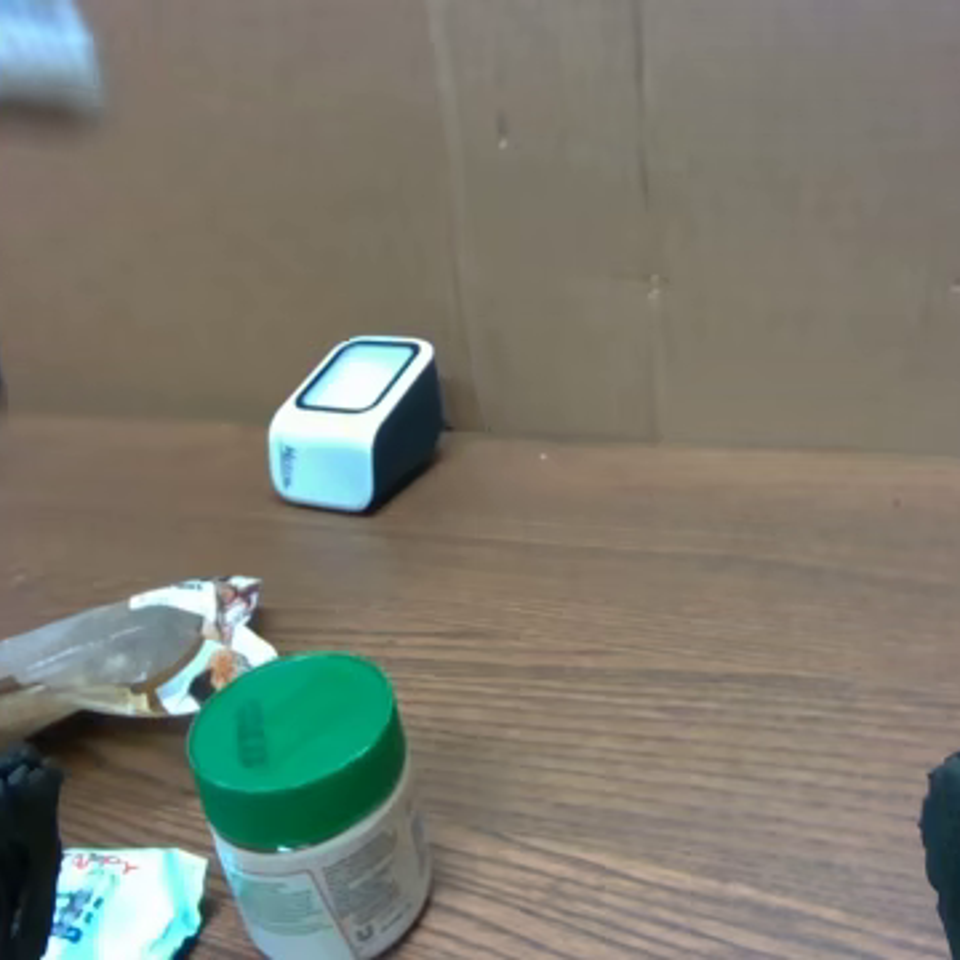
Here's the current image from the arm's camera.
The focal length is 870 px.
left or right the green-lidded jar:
left
